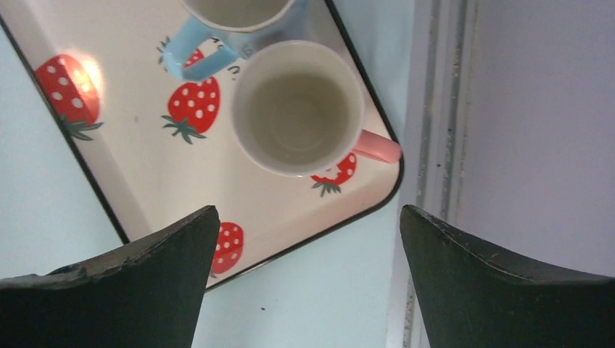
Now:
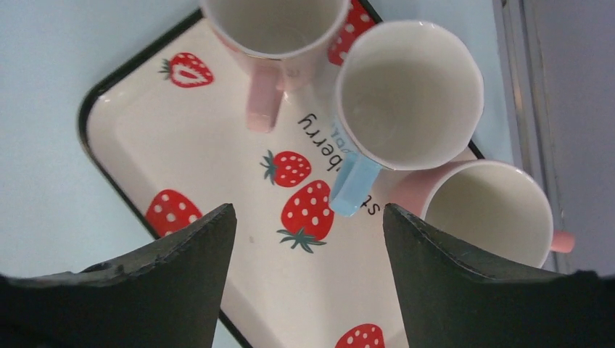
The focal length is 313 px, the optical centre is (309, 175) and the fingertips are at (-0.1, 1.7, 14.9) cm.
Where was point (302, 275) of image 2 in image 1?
[178, 164]
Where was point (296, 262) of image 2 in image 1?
[175, 150]
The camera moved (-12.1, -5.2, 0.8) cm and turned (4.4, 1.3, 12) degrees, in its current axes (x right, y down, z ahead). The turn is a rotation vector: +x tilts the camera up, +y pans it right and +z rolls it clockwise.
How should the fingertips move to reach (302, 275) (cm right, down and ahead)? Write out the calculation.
Match in image 1: (178, 164)
Lens distortion: small
Without the rotation = (178, 164) rotated by (-4.4, -1.3, -12) degrees = (172, 216)
Disparity in x = 172 - 302 = -130 px
Pixels from centre = 172 - 309 = -137 px
Depth = (focal length × move right - pixels from centre × move ahead) / disparity = (313 × (-12.1) - (-137) × 0.8) / (-130) = (-3787.3 - (-109.6)) / (-130) = -3677.7 / (-130) = 28.3 cm
Right of the camera = (x - centre x) × depth / focal length = (302 - 309) × 28.3 / 313 = -0.6 cm
Down from the camera = (y - centre y) × depth / focal length = (275 - 175) × 28.3 / 313 = 9.0 cm
Offset = (right, down, depth) - fingertips = (-0.6, 9.0, 28.3) - (-0.1, 1.7, 14.9) = (-0.5, 7.3, 13.4) cm
Would closing now pinch that exact spot? no
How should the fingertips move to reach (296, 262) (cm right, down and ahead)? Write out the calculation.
Match in image 1: (175, 150)
Lens distortion: small
Without the rotation = (175, 150) rotated by (-4.4, -1.3, -12) degrees = (167, 203)
Disparity in x = 167 - 296 = -129 px
Pixels from centre = 167 - 309 = -142 px
Depth = (focal length × move right - pixels from centre × move ahead) / disparity = (313 × (-12.1) - (-142) × 0.8) / (-129) = (-3787.3 - (-113.6)) / (-129) = -3673.7 / (-129) = 28.5 cm
Right of the camera = (x - centre x) × depth / focal length = (296 - 309) × 28.5 / 313 = -1.2 cm
Down from the camera = (y - centre y) × depth / focal length = (262 - 175) × 28.5 / 313 = 7.9 cm
Offset = (right, down, depth) - fingertips = (-1.2, 7.9, 28.5) - (-0.1, 1.7, 14.9) = (-1.1, 6.2, 13.6) cm
Would closing now pinch that exact spot? no
